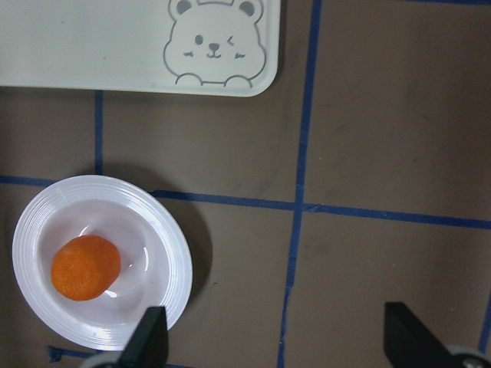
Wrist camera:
Q: Exercise: find the lateral displacement from the fingertips to the round plate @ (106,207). (in centimeters)
A: Left: 18.1 centimetres.
Q: what's the forward distance to the round plate from the fingertips along the gripper's pointing direction
(in centimeters)
A: 26.7 centimetres.
Q: Quick one: fingertip distance to the orange, in centimeters?
A: 30.3 centimetres.
